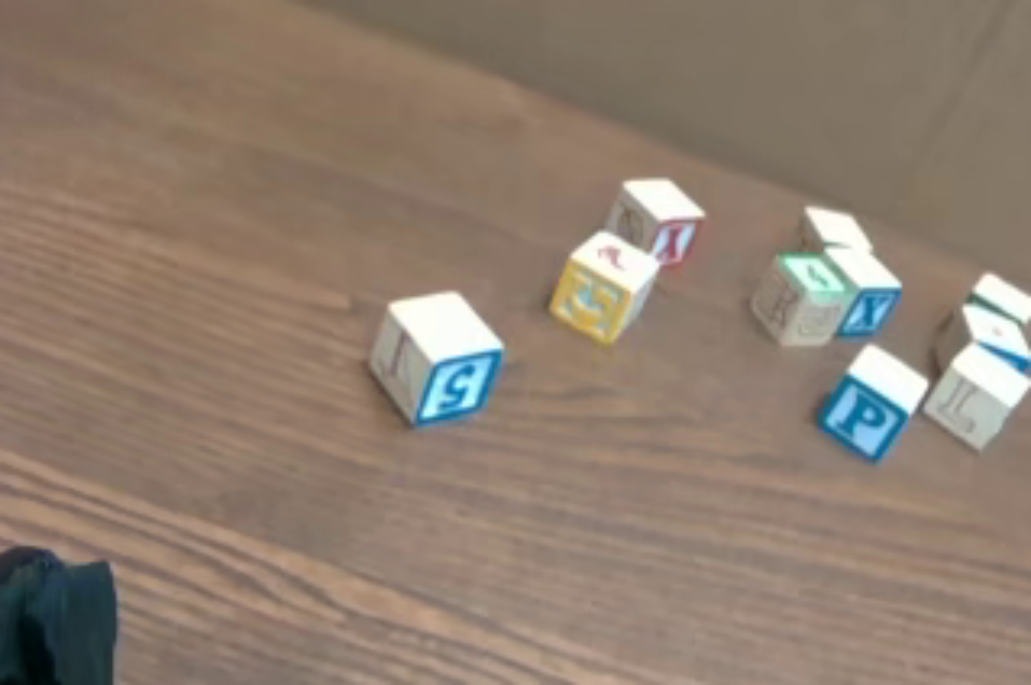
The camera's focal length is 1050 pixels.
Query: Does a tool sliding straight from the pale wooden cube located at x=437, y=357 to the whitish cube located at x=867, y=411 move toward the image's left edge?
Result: no
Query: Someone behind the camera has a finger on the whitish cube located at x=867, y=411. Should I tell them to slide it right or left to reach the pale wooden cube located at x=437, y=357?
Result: left
